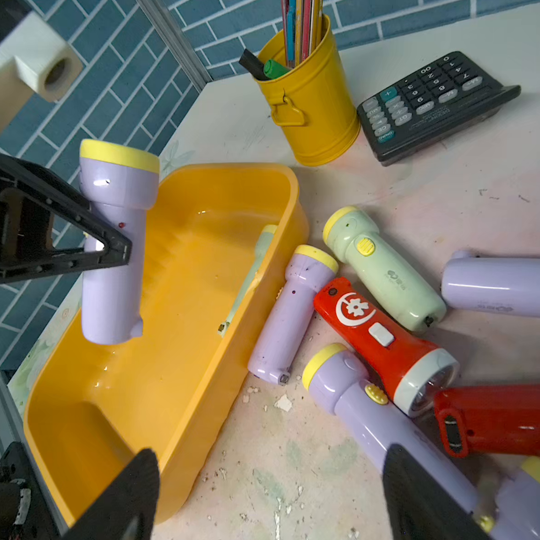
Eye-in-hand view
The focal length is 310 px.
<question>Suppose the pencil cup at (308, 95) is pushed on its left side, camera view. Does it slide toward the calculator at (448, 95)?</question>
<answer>yes</answer>
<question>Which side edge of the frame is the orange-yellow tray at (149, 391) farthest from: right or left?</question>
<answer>right</answer>
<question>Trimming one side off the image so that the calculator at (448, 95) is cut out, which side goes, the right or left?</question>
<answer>right</answer>
